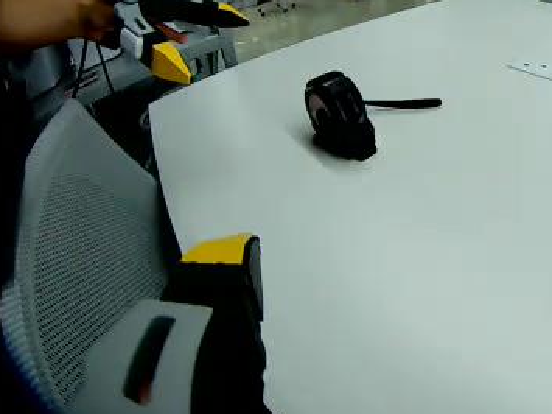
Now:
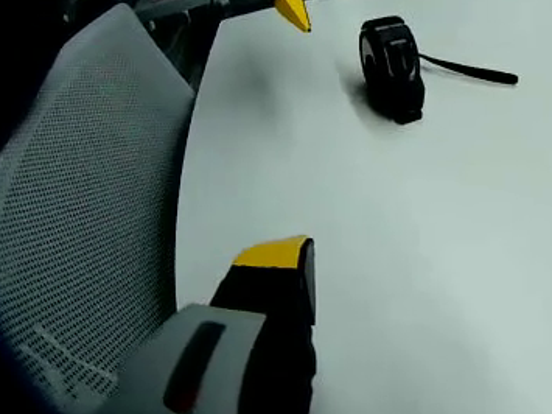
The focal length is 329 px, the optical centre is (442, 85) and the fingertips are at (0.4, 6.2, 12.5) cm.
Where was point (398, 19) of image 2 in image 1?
[338, 73]
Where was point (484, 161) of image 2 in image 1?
[439, 171]
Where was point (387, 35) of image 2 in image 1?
[335, 87]
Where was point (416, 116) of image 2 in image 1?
[372, 151]
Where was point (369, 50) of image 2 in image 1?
[320, 104]
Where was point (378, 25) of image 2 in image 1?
[324, 81]
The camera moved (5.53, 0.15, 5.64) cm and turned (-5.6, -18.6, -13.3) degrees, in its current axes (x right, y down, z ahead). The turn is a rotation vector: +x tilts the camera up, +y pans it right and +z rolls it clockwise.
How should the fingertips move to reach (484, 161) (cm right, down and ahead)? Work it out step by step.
In image 1: (439, 171)
Lens distortion: small
Corrected for the turn = (439, 171) rotated by (5.6, 18.6, 13.3) degrees = (530, 150)
Parallax in x = 530 - 484 = 46 px
Pixels from centre = 530 - 442 = 88 px
Depth = (focal length × move right - pixels from centre × move ahead) / parallax = (329 × 5.53 - 88 × 5.64) / 46 = (1819.37 - 496.32) / 46 = 1323.05 / 46 = 28.8 cm
Right of the camera ≈ 3.8 cm
Down from the camera ≈ 6.7 cm
From the fingertips = (right, down, depth) - fingertips = (3.8, 6.7, 28.8) - (0.4, 6.2, 12.5) = (3.4, 0.5, 16.3) cm
Would the fingertips close on that exact spot? no
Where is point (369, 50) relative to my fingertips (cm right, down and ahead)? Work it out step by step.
In image 1: (320, 104)
Lens distortion: too large to triangulate
Depth by eye ≈ 32.8 cm
Right of the camera ≈ -7.4 cm
Down from the camera ≈ -3.6 cm
From the fingertips = (right, down, depth) - fingertips = (-7.4, -3.6, 32.8) - (0.4, 6.2, 12.5) = (-7.8, -9.8, 20.3) cm
Would the fingertips close on that exact spot? no
